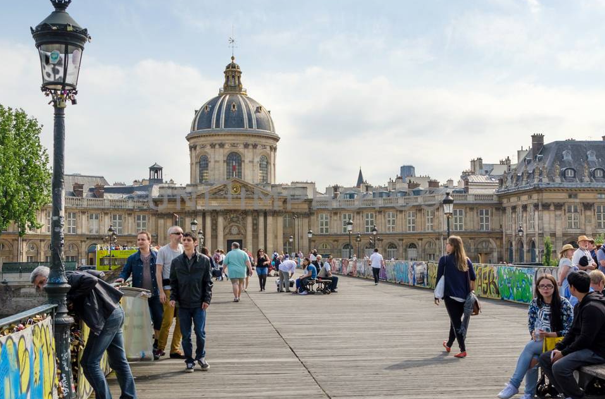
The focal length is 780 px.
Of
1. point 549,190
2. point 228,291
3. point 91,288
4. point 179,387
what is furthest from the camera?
point 549,190

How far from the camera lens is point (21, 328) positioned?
6.18 metres

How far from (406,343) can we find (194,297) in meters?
4.96

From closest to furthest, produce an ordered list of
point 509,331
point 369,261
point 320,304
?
point 509,331 < point 320,304 < point 369,261

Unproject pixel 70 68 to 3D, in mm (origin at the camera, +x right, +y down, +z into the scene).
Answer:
(-2486, -1401, 8294)

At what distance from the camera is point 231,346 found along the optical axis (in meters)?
13.8

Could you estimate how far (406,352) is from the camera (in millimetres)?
12891

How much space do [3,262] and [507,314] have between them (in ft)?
215

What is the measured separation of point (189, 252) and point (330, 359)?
289 centimetres

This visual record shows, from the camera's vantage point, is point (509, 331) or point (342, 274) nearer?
point (509, 331)

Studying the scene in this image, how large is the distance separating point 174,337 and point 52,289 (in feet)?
18.3

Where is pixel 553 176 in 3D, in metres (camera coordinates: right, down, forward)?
(24.69, -2.30, 76.91)

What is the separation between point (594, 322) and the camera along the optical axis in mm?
8105

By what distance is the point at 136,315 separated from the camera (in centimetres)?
1169

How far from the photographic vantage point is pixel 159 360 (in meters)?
12.3

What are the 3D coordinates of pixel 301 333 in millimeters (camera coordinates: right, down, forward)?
(-14, 2695, 15648)

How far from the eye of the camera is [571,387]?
8058mm

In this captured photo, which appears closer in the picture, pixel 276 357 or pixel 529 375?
pixel 529 375

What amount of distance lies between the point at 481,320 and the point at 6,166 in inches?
1529

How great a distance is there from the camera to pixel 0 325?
5.73 meters

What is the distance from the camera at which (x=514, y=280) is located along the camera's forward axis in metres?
24.5

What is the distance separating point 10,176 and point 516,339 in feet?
136

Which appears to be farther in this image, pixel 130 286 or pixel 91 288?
pixel 130 286
